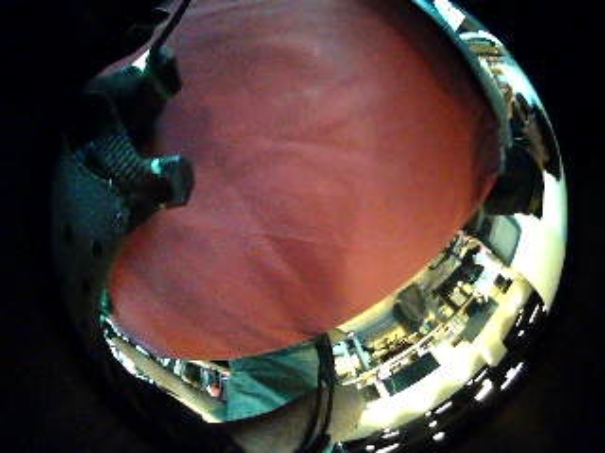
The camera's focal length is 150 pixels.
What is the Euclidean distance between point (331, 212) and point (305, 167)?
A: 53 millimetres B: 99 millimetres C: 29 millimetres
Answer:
A
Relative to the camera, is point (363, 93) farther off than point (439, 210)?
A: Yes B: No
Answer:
B
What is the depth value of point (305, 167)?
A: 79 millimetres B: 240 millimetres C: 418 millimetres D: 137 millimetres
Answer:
D
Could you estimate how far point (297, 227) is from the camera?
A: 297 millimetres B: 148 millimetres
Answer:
B
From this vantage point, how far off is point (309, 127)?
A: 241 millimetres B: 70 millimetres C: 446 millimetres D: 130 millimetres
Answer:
D
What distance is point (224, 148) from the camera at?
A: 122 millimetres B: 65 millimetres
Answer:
A
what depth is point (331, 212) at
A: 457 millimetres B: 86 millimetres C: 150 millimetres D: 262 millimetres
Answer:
C
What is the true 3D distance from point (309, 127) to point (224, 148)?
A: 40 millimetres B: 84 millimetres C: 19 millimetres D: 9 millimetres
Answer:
B
